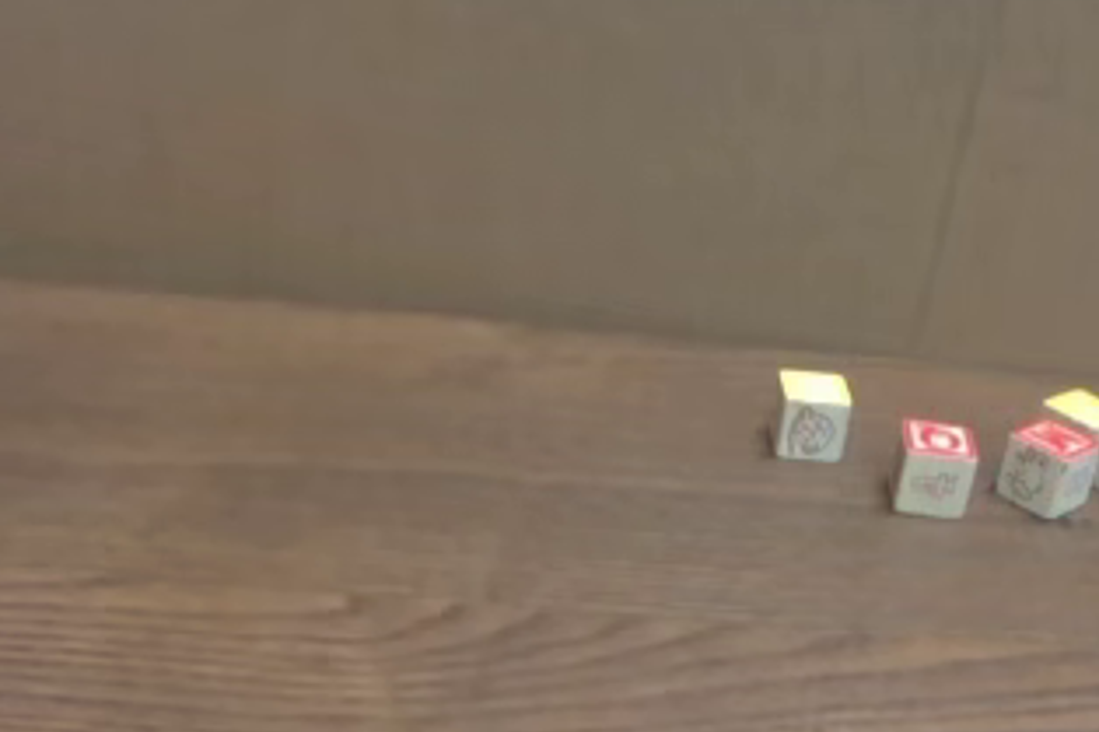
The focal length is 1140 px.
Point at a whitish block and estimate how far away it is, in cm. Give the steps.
Location: (817, 394)
Endpoints: (808, 457), (819, 373)
Size in the image = sqrt((819 - 808)^2 + (457 - 373)^2) = 85 px
Actual size ≈ 3.8 cm
Distance from the camera = focal length * actual size / size in the image = 1140 * 3.8 / 85 = 51.0 cm
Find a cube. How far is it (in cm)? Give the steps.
Location: (932, 481)
Endpoints: (928, 517), (944, 424)
Size in the image = sqrt((944 - 928)^2 + (517 - 424)^2) = 94 px
Actual size ≈ 4.0 cm
Distance from the camera = focal length * actual size / size in the image = 1140 * 4.0 / 94 = 48.5 cm
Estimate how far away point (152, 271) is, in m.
0.60
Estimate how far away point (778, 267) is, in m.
0.60
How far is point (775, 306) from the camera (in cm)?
61.3
